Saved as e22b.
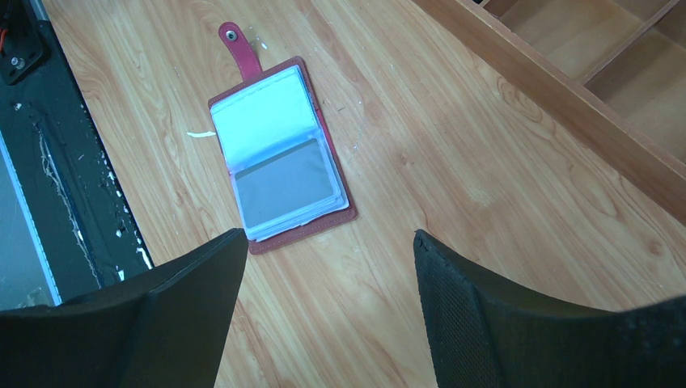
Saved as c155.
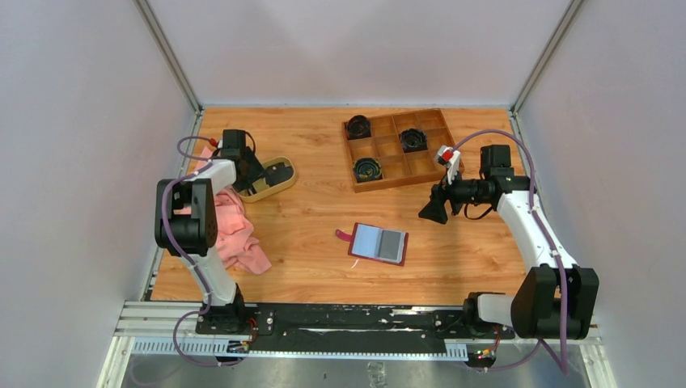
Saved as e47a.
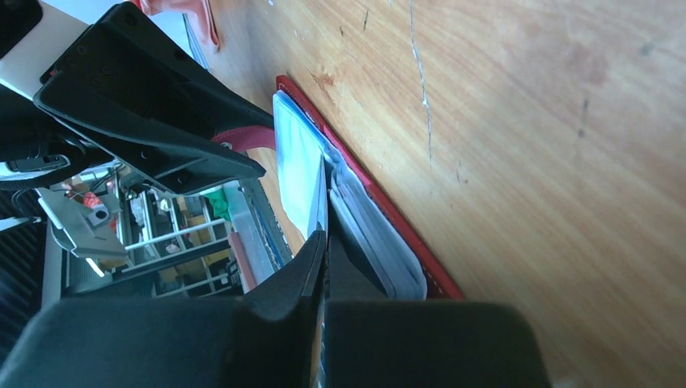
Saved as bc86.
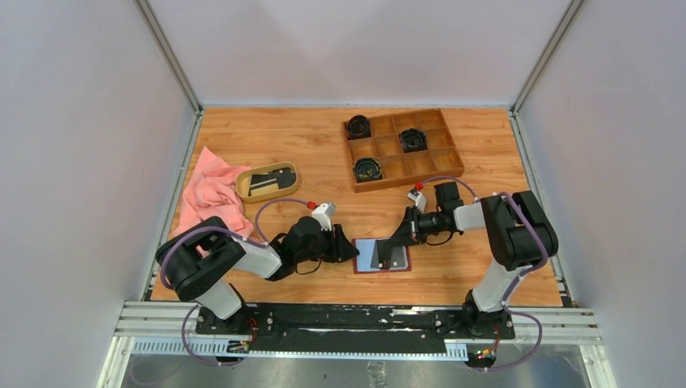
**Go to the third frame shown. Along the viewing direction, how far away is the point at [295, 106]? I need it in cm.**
17.7 centimetres

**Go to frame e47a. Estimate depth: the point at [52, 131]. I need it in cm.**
25.5 centimetres

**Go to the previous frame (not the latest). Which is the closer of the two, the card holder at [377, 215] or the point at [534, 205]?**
the point at [534, 205]

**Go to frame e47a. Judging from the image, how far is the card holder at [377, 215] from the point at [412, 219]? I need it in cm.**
1.6 centimetres

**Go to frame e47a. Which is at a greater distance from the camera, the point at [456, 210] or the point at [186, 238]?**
the point at [186, 238]

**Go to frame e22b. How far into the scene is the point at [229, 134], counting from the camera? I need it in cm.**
32.4 centimetres

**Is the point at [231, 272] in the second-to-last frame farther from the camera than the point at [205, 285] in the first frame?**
yes

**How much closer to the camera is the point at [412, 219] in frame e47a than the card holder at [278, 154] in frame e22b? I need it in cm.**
18.9 centimetres

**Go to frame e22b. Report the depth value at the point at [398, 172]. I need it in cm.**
28.8 centimetres

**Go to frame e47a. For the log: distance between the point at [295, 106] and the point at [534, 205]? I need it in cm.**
13.1 centimetres

